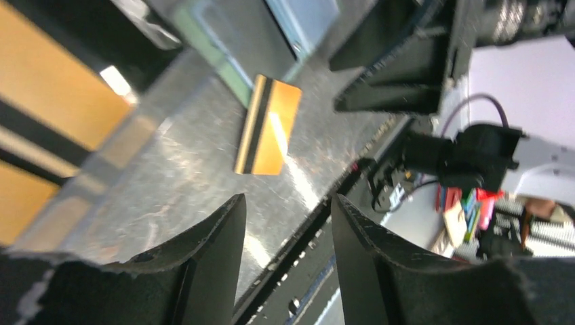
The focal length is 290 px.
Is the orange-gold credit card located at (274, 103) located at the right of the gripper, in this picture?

no

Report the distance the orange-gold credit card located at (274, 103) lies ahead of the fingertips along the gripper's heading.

125mm

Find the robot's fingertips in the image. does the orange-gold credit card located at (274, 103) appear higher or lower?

higher

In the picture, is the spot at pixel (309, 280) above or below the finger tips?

below

